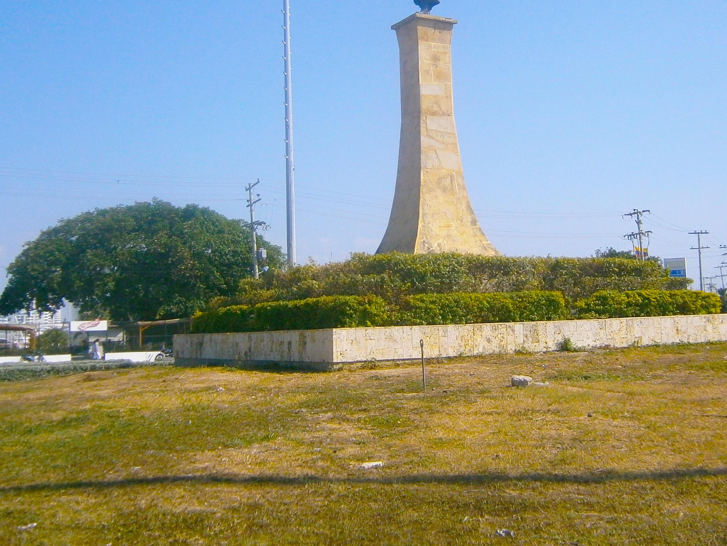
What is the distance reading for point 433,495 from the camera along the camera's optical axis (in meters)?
6.36

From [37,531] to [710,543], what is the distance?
13.6 ft

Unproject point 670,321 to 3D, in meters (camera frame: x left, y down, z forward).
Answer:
(-6.77, 1.08, 19.09)

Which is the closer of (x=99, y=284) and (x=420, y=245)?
(x=420, y=245)

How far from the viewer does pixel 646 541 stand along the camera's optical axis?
5127 mm

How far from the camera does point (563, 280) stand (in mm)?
19558

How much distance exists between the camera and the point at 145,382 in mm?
17095

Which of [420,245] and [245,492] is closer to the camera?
[245,492]

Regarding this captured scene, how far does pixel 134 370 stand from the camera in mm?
22211

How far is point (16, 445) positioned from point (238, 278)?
35984 mm

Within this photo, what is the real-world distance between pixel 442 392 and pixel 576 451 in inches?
168

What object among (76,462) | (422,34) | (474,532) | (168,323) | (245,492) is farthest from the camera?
(168,323)

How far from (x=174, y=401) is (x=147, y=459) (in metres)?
4.96

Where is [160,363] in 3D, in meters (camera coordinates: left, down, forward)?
(5.94, 2.61, 26.97)

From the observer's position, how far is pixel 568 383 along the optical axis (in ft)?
40.5

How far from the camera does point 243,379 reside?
1562 centimetres

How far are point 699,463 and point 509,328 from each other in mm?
10273

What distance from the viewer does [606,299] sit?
61.7 ft

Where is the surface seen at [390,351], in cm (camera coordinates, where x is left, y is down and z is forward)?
(-51, 141, 1617)

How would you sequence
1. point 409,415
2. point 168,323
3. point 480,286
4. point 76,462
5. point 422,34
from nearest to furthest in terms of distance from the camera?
point 76,462, point 409,415, point 480,286, point 422,34, point 168,323

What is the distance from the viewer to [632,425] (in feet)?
28.5

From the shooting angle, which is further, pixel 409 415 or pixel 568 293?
pixel 568 293

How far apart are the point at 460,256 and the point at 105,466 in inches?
468
